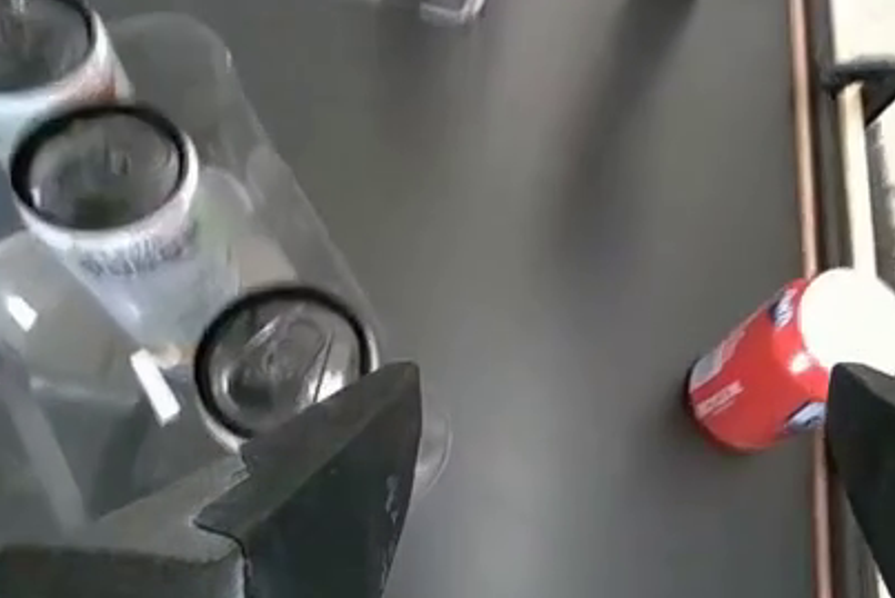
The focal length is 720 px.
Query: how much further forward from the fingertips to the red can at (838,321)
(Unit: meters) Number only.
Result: 0.197
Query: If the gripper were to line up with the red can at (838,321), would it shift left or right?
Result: right
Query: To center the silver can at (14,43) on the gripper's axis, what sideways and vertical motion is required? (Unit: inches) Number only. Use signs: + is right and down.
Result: -7.9, -1.7
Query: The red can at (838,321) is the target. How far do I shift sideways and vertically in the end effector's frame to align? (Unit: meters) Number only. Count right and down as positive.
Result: 0.117, 0.078
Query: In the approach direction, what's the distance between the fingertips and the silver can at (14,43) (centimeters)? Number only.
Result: 16.8
